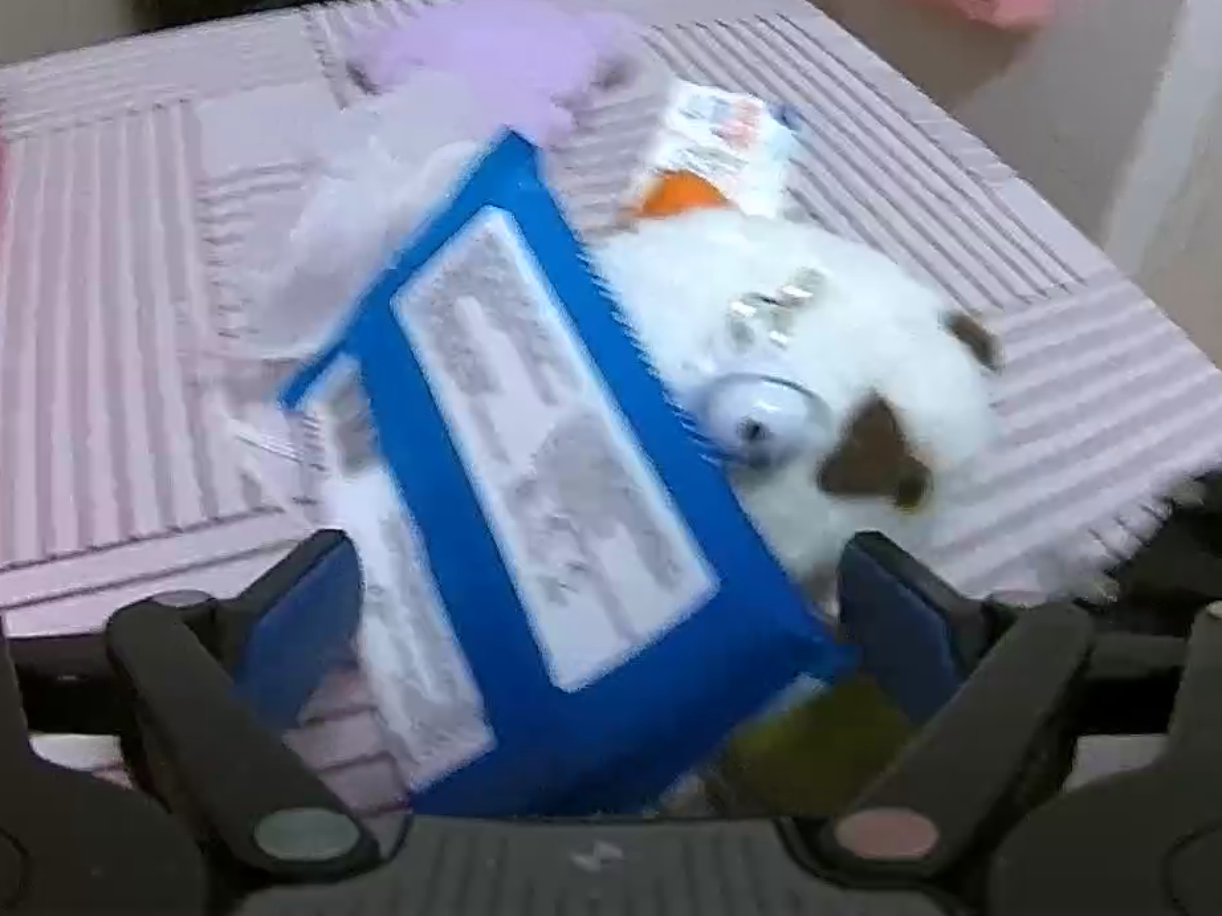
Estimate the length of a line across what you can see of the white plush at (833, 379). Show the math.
Real span ≈ 7.2 cm
Edge pixels: (724, 210), (930, 530)
Apparent span = √((930 - 724)² + (530 - 210)²) = 381 px
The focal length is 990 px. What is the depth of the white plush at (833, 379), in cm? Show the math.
Distance from the camera = focal length · real span / apparent span = 990 · 7.2 / 381 = 18.7 cm
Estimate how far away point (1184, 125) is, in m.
0.81
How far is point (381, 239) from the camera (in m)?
0.21
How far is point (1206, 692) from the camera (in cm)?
7.4
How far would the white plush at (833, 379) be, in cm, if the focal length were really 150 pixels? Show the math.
Distance from the camera = focal length · real span / apparent span = 150 · 7.2 / 381 = 2.8 cm
